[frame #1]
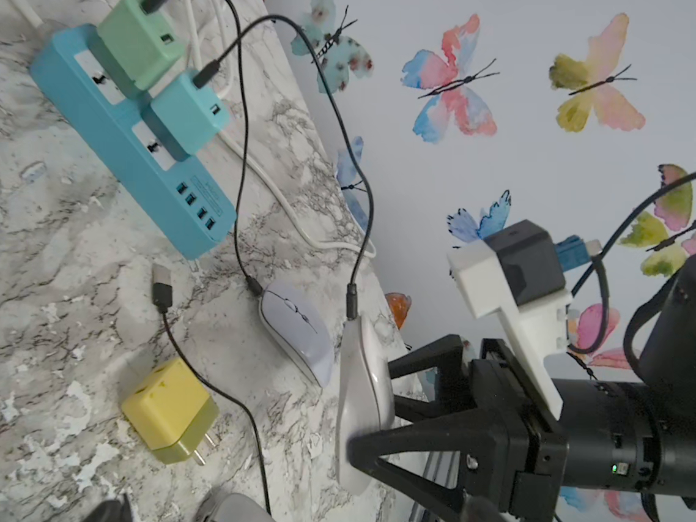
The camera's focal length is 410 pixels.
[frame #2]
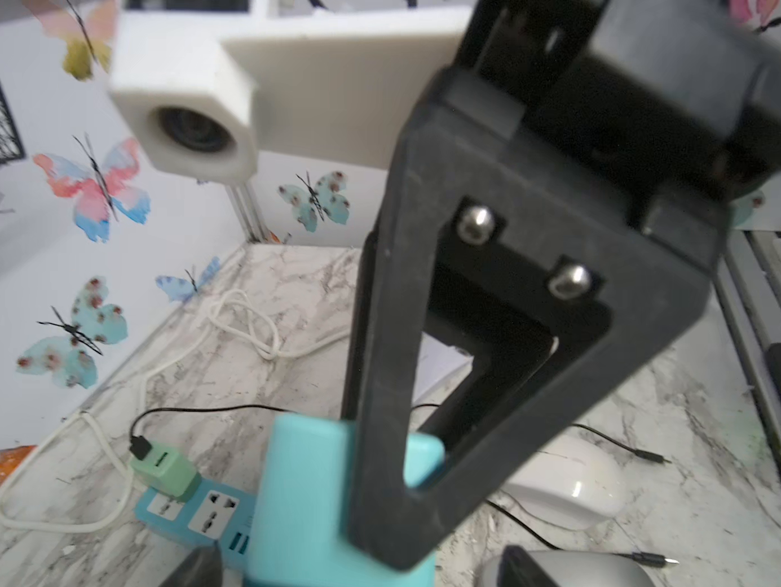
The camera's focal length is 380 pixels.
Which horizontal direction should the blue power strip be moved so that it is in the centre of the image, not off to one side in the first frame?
right
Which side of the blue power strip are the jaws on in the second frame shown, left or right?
right
